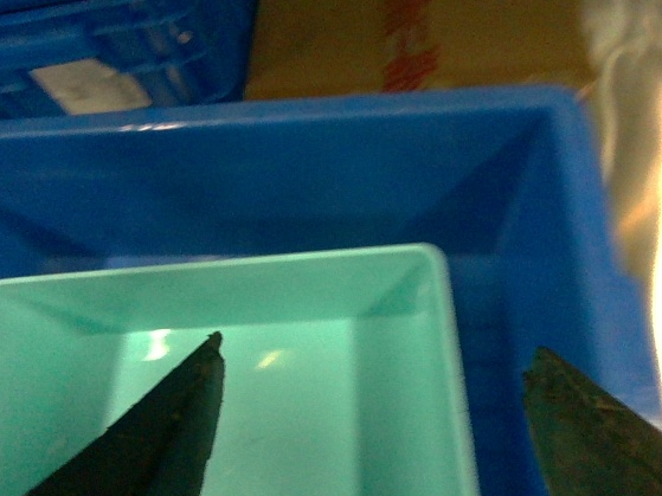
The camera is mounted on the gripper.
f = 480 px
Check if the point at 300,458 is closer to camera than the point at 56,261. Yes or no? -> yes
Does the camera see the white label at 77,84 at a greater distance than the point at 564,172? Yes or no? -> yes
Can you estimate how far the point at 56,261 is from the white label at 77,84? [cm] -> 18.3
